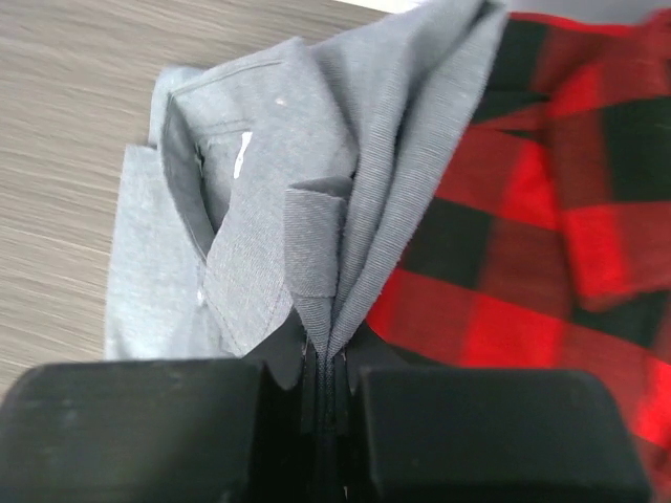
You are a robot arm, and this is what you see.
Is it pixel (x=381, y=365) or pixel (x=539, y=255) that's farther from the camera?
Answer: Pixel (x=539, y=255).
Is it pixel (x=625, y=160) or pixel (x=519, y=446) that's farther from the camera?
Answer: Pixel (x=625, y=160).
what is distance between pixel (x=645, y=268) and pixel (x=615, y=221)
(Unit: centimetres)
Answer: 2.2 centimetres.
What is the Euclidean distance between pixel (x=610, y=299) and pixel (x=381, y=365)? (Unit: centimetres)
Answer: 14.1 centimetres.
i need the depth for pixel (x=645, y=268)
(Unit: centimetres)
Answer: 16.6 centimetres.
distance camera pixel (x=610, y=299)
(Unit: centimetres)
Answer: 17.3 centimetres.
Along the viewing direction, how far away is pixel (x=615, y=221)? (Unit: centimetres)
Answer: 16.8 centimetres.
